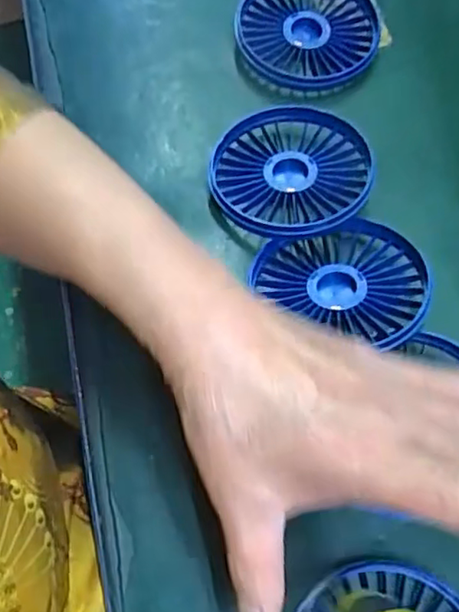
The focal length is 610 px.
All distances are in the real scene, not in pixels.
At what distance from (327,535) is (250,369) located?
4.03 inches

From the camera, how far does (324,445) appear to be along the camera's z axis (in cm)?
20.9

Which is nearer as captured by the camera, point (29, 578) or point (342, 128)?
point (29, 578)

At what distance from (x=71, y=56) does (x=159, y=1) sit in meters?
0.084

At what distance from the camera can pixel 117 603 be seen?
0.857ft

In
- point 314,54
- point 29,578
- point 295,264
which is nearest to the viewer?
point 29,578

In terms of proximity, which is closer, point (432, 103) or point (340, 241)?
point (340, 241)

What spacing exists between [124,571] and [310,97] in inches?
11.40

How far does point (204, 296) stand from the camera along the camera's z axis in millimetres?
226

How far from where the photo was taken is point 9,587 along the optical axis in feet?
0.596

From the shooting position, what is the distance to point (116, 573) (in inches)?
10.48

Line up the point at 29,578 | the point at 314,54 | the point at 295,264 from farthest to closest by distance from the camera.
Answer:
the point at 314,54, the point at 295,264, the point at 29,578

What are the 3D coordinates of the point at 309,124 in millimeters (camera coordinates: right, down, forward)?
(45, -105, 366)

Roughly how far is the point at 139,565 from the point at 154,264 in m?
0.139

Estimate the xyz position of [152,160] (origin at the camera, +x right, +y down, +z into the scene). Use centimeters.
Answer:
(-4.7, -8.4, 36.0)

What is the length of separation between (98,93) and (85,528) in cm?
25.3

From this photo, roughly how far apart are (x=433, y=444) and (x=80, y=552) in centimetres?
16.9

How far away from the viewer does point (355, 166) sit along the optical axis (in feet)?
1.145

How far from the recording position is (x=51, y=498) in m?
0.217

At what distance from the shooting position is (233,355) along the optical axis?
0.706ft

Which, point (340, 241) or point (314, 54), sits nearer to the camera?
point (340, 241)

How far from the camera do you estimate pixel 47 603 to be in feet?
0.656

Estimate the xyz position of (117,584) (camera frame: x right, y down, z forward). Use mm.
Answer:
(-51, 125, 264)
